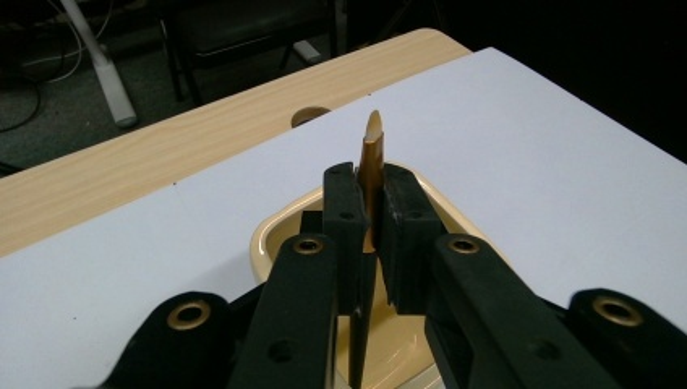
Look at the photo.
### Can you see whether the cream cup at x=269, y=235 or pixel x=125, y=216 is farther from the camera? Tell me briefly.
Pixel x=125, y=216 lies farther out.

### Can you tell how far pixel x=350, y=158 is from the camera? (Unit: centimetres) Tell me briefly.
Looks like 30.7 centimeters.

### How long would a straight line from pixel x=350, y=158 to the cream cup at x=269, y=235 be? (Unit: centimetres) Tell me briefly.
Approximately 18.0 centimeters.

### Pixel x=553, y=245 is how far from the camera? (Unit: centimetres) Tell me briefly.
Roughly 26.9 centimeters.

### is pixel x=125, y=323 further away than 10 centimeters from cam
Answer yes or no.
Yes.

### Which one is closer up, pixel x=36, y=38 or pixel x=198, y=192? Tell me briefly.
Pixel x=198, y=192, it seems.

